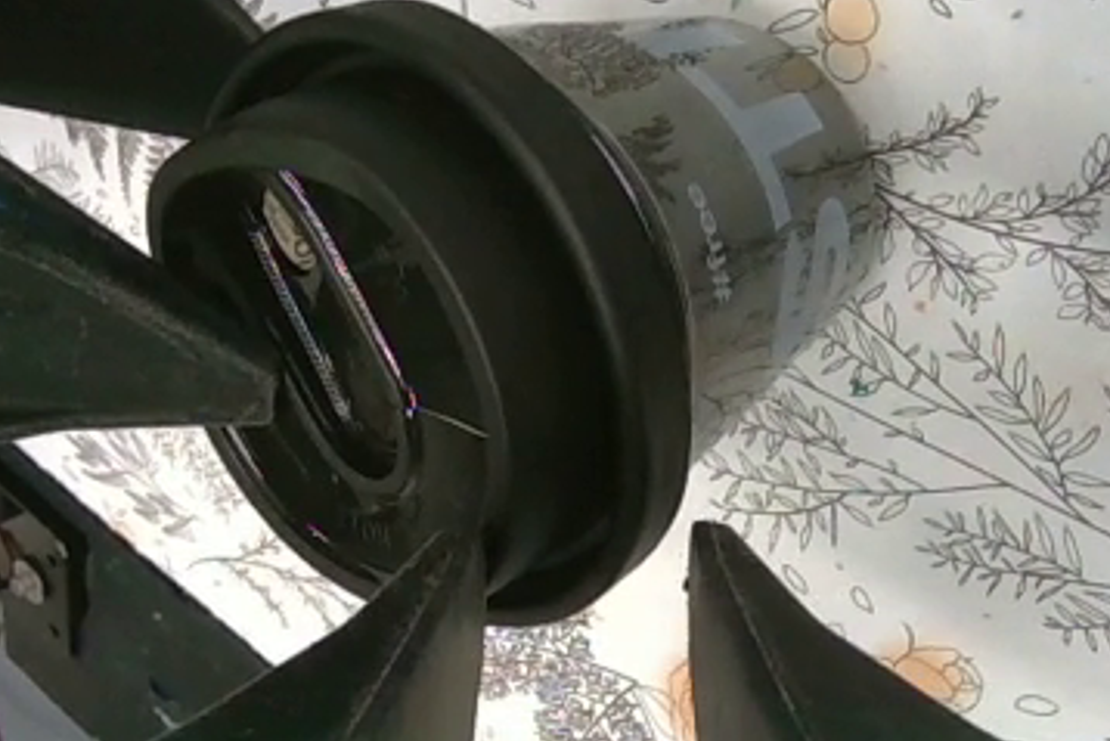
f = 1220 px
Query: I'm curious how long the black lid located at (392,193) is. Roughly is fine. Don't use digits.
Result: Eight centimetres.
Query: What's the camera depth reading for the black lid located at (392,193)? Roughly is fine. Don't use digits.
Result: Thirteen centimetres.
